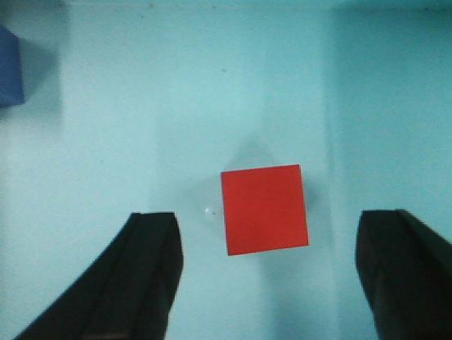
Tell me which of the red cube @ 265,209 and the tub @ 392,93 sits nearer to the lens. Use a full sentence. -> From the camera's viewpoint, the closer of the red cube @ 265,209 and the tub @ 392,93 is the red cube.
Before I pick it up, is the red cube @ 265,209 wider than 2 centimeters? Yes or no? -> Yes.
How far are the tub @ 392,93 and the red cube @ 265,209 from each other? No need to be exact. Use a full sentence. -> From the tub @ 392,93 to the red cube @ 265,209 it is 11 centimeters.
